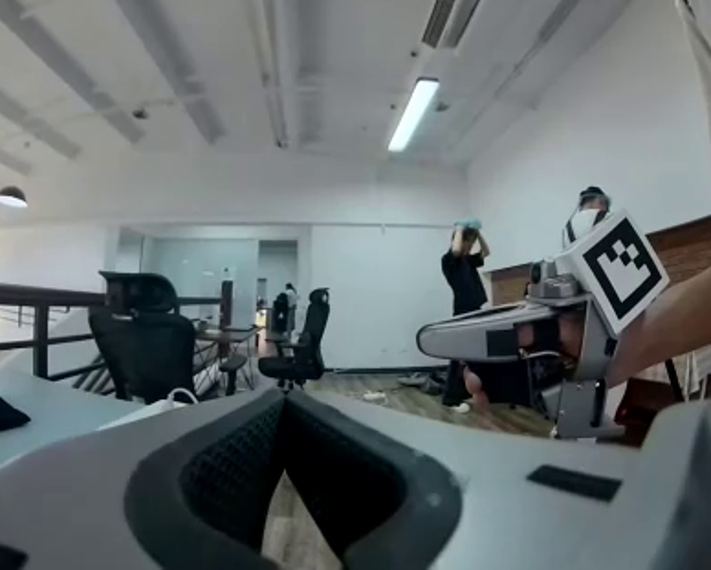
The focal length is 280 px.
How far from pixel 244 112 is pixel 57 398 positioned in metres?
3.963

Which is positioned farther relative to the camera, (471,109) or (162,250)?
(162,250)

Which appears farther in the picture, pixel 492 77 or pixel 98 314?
pixel 492 77

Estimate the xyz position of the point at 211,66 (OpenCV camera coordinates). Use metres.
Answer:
(-1.522, -2.524, 2.279)

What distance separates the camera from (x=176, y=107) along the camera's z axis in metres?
2.678

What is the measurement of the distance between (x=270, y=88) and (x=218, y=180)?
176.3 centimetres

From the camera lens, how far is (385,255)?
161.80 inches

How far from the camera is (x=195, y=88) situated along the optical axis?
257.3 centimetres

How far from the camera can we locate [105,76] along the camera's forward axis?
193.1 centimetres

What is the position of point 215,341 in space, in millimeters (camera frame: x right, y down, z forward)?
(-1085, 480, 1985)

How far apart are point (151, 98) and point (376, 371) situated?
197.93 inches

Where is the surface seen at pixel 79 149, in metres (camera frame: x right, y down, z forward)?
(-4.964, -2.472, 3.049)

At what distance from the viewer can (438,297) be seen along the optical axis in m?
4.199

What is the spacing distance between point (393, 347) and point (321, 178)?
2.705 m

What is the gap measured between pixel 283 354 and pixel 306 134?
10.558 feet

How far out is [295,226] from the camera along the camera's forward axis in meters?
3.999

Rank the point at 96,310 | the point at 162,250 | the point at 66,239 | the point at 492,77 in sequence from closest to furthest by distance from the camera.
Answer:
the point at 96,310, the point at 492,77, the point at 66,239, the point at 162,250

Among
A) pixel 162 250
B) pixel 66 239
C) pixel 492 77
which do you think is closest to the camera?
pixel 492 77

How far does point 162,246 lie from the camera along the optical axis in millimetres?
4585

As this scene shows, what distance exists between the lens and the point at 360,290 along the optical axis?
4.033m

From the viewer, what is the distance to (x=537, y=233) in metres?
3.051

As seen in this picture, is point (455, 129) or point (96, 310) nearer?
point (96, 310)

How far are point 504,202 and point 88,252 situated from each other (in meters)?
6.434
